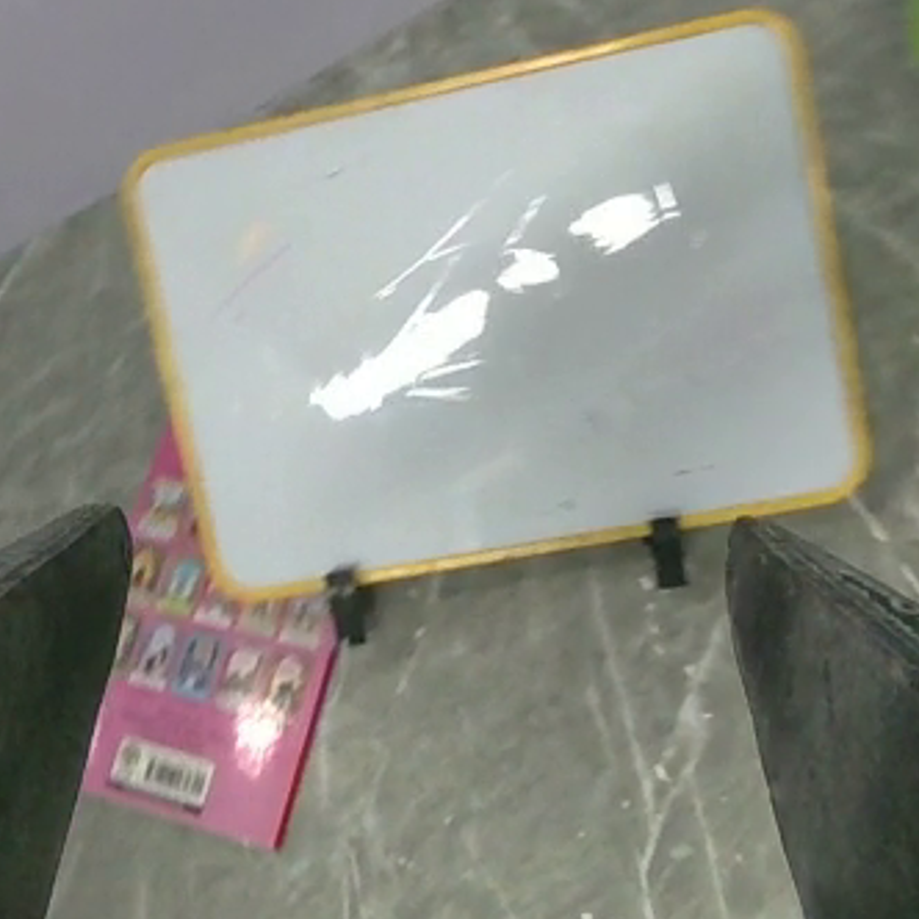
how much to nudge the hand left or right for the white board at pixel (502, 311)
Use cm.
2.5 cm right, approximately.

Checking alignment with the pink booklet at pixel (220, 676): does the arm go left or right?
The pink booklet at pixel (220, 676)? left.

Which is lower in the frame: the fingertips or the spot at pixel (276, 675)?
The spot at pixel (276, 675) is lower in the frame.

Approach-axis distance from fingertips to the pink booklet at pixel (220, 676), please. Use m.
0.153 m or so.

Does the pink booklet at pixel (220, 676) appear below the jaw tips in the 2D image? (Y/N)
Y.

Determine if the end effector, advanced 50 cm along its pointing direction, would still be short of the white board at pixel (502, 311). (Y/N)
N

